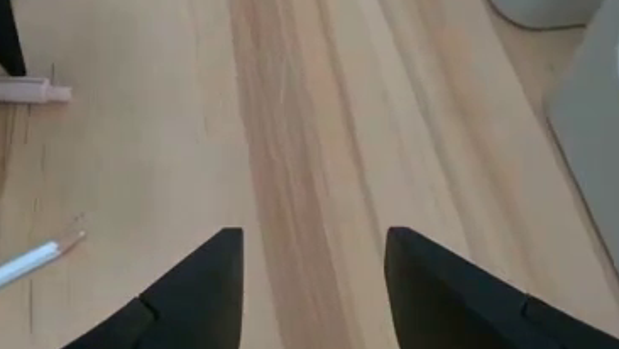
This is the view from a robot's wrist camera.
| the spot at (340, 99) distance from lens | 27 cm |
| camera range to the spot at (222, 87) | 27 cm |
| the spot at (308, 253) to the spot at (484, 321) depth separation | 17 cm |
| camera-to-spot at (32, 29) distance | 27 cm |
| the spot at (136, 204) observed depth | 24 cm |
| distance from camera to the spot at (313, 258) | 24 cm |
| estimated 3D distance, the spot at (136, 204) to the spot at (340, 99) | 11 cm |
